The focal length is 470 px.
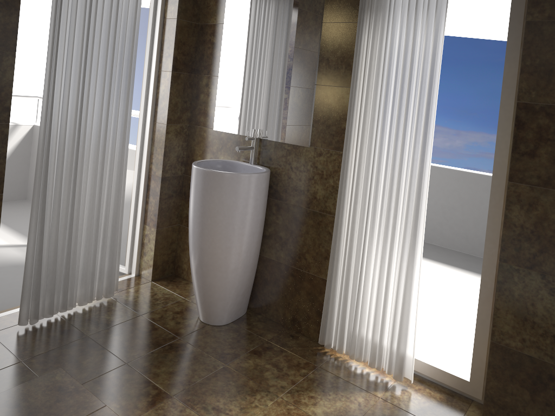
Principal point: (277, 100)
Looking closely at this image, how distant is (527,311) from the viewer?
2.00m

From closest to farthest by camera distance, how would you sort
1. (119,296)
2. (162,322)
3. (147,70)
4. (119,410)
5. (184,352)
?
1. (119,410)
2. (184,352)
3. (162,322)
4. (119,296)
5. (147,70)

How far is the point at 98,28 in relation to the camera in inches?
105

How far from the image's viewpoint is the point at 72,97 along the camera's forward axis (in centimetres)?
255

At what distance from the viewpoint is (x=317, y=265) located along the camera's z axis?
2631mm

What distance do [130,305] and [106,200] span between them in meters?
0.65

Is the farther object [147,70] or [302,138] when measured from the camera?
[147,70]

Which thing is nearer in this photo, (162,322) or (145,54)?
(162,322)

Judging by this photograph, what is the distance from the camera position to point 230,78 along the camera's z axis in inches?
121

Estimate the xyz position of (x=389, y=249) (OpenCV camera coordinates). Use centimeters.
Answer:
(56, 74, 234)

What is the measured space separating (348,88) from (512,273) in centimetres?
116

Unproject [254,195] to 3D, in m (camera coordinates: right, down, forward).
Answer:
(-0.13, 0.53, 2.60)

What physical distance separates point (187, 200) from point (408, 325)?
5.48ft

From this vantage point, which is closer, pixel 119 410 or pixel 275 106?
pixel 119 410

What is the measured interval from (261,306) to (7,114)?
1.80m

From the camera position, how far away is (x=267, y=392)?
6.96 feet

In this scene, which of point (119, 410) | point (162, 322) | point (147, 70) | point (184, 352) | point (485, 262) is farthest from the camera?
point (147, 70)

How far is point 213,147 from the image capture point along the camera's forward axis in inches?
124

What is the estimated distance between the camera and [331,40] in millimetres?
2645

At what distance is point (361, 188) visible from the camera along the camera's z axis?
8.12 ft

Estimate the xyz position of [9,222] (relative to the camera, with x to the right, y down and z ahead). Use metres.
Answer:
(-2.37, 1.08, 4.14)

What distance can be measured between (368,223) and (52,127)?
68.8 inches

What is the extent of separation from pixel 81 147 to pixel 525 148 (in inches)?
88.8
